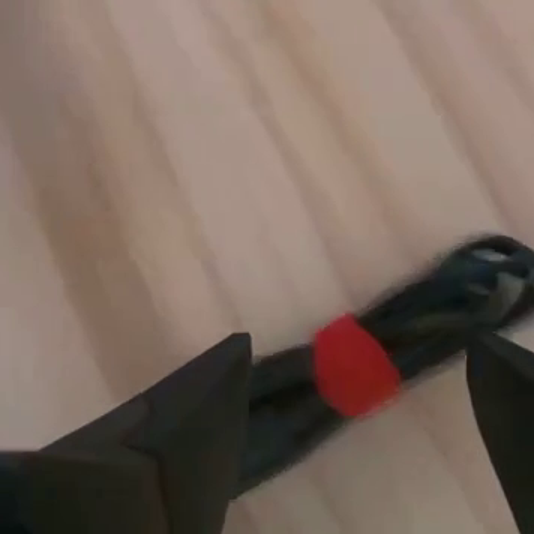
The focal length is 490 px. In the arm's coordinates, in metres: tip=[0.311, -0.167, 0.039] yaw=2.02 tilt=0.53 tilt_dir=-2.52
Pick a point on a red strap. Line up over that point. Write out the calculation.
Red strap: at (356, 371)
Spot straight below the gripper: (364, 350)
Offset right in the image ≈ -0.003 m
Offset up in the image ≈ -0.005 m
Image right, in the arm's axes = (cos(yaw), sin(yaw)) = (cos(2.02), sin(2.02)) = (-0.434, 0.901)
Image up, in the arm's axes = (-sin(yaw), cos(yaw)) = (-0.901, -0.434)
Move = offset right · image right + offset up · image up = -0.003 · (-0.434, 0.901) + (-0.005) · (-0.901, -0.434) = (0.006, -0.001) m
New position = tip + move = (0.311, -0.167) + (0.006, -0.001) = (0.317, -0.168) m
Length of the move = √(0.006² + (-0.001)²) = 0.006 m
Lined up before the move (within 0.02 m)? 0.006 < 0.02, so yes
